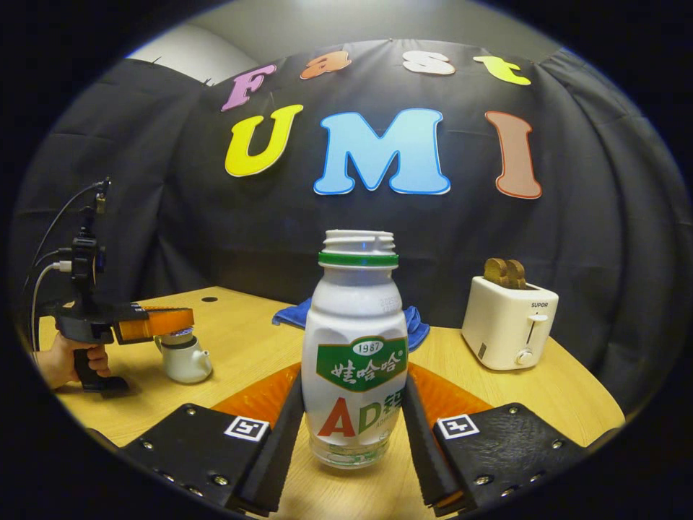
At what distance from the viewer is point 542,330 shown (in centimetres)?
25.7

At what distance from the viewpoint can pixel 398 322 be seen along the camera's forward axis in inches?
3.83

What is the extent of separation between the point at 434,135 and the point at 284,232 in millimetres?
501

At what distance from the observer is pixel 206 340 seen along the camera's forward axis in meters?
0.384

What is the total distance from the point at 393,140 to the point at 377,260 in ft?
1.785

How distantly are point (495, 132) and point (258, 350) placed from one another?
0.810 metres

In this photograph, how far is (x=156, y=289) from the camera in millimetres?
640

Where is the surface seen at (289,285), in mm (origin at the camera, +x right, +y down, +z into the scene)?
(-166, 83, 647)

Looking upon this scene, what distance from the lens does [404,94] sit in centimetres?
49.4

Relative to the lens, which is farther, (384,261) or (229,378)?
(229,378)

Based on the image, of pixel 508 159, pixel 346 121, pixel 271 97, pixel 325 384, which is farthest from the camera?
pixel 271 97

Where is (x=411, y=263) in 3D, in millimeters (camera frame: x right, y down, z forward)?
(153, 10, 531)

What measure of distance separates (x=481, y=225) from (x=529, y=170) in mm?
242

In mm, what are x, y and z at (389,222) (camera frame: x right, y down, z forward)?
(101, -99, 529)

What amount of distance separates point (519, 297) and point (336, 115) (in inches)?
26.46

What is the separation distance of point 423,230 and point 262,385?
19.39 inches

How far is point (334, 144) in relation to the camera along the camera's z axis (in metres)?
0.546

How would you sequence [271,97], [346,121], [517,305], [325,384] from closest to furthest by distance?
[325,384], [517,305], [346,121], [271,97]

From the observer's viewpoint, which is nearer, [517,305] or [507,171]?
[517,305]

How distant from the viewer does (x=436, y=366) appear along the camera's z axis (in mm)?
346

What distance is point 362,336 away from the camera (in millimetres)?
88

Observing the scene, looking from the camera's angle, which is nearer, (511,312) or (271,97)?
(511,312)

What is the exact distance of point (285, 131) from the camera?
59.5 centimetres
